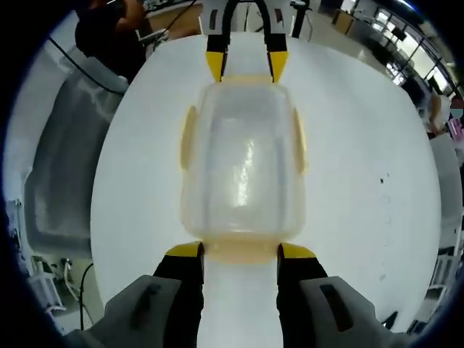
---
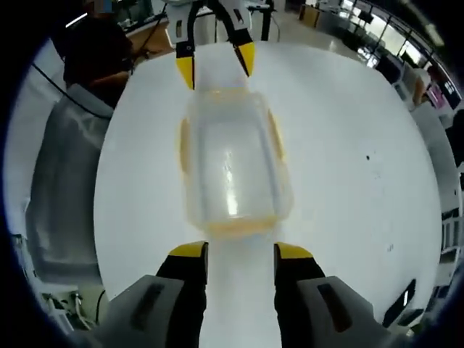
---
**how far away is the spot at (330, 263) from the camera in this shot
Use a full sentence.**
The spot at (330, 263) has a depth from the camera of 7.1 inches.

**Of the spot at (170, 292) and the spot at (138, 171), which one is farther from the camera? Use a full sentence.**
Given the spot at (138, 171) and the spot at (170, 292), the farther one from the lens is the spot at (138, 171).

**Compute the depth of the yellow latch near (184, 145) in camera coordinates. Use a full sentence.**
Seen from the camera, the yellow latch near (184, 145) lies at a depth of 9.6 inches.

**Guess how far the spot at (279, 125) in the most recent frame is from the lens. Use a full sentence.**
The distance between the lens and the spot at (279, 125) in the most recent frame is 10.0 inches.

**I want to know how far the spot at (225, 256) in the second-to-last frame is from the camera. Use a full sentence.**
From where the picture was taken, the spot at (225, 256) in the second-to-last frame is about 4.6 inches away.

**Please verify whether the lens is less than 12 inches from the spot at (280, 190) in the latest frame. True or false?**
true

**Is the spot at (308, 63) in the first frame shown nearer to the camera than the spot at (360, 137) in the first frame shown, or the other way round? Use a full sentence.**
Of the spot at (308, 63) in the first frame shown and the spot at (360, 137) in the first frame shown, the one nearer the lens is the spot at (360, 137) in the first frame shown.

